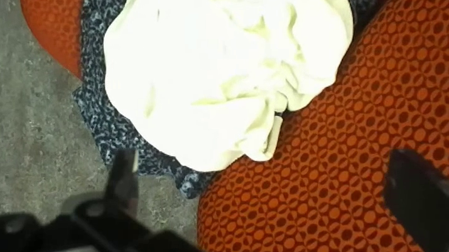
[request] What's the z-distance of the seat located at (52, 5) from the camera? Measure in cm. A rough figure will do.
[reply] About 70 centimetres.
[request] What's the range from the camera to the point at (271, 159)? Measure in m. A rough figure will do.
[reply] It's 0.62 metres away.
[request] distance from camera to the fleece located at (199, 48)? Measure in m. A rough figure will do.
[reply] Around 0.53 metres.
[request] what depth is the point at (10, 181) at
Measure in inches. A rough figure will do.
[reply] Close to 58 inches.
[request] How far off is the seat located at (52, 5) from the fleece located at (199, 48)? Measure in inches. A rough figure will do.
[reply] Straight line: 12 inches.
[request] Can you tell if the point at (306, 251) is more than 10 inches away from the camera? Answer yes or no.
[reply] Yes
